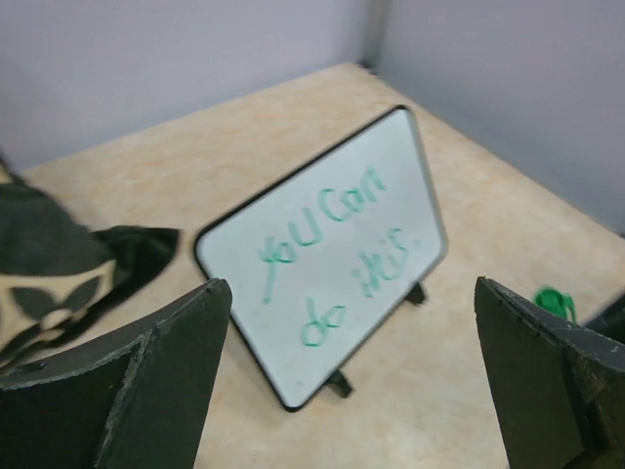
gripper advance to level with the whiteboard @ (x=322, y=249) = 17.6 centimetres
left/right shift for the whiteboard = 2.9 centimetres to the left
